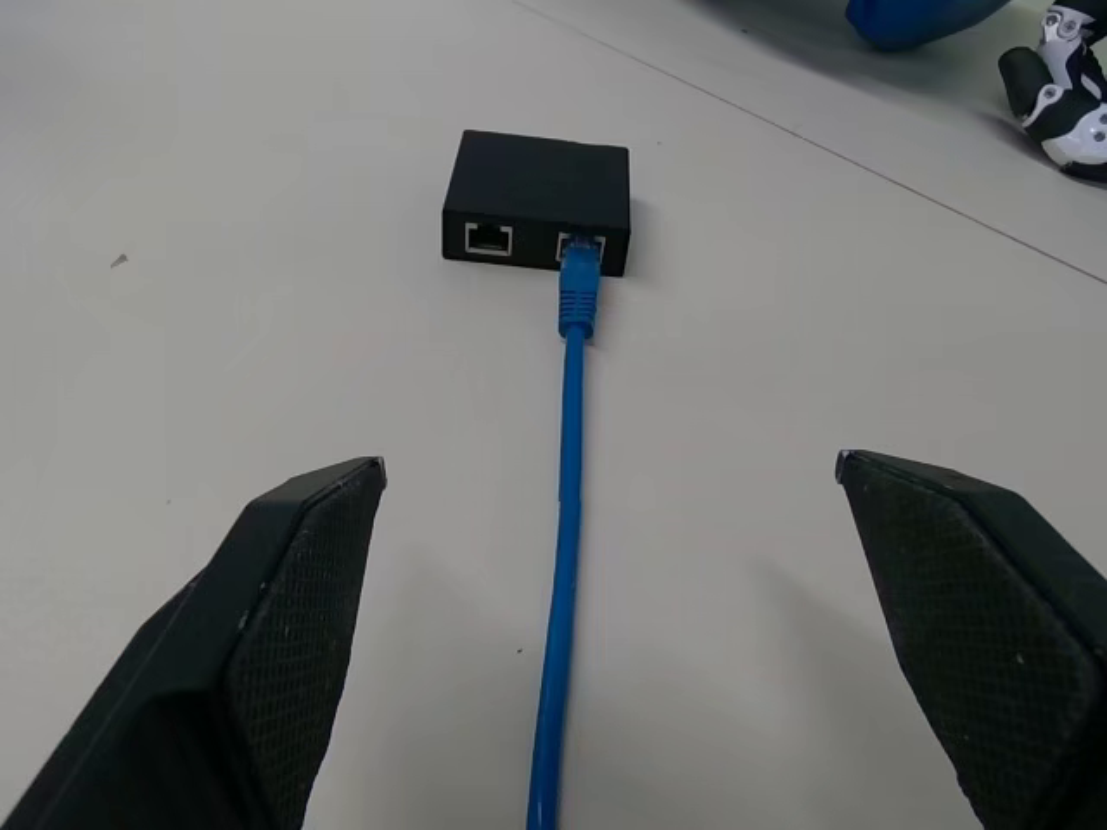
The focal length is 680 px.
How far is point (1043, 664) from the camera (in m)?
0.061
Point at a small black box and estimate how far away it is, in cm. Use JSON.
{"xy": [524, 194], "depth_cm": 20.0}
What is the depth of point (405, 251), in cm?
21.0
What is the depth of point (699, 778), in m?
0.117
